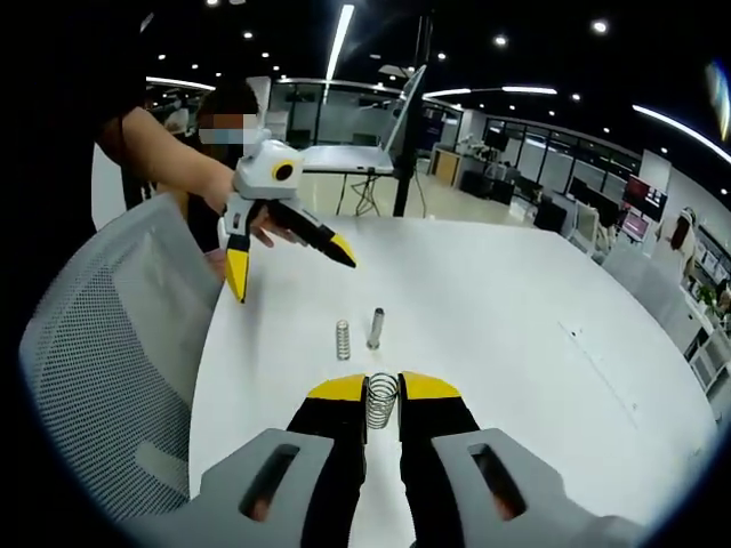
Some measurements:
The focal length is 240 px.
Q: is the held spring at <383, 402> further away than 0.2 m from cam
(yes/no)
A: No.
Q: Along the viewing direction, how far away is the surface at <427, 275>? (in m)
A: Approx. 0.44 m.
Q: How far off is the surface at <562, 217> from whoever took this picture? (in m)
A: Approx. 3.48 m.
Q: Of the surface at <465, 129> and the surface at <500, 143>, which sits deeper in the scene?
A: The surface at <465, 129>.
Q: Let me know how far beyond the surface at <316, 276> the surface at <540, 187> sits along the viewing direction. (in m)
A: Approx. 3.89 m.
